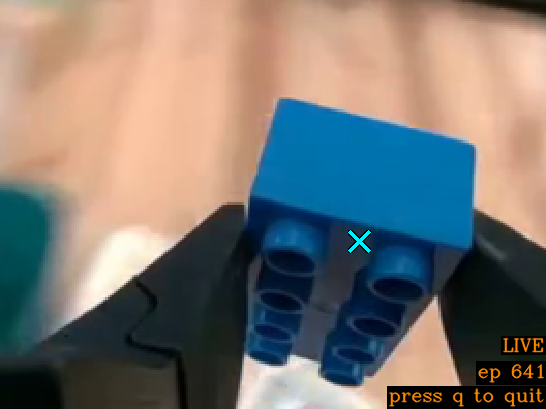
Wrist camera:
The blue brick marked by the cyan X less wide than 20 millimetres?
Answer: No.
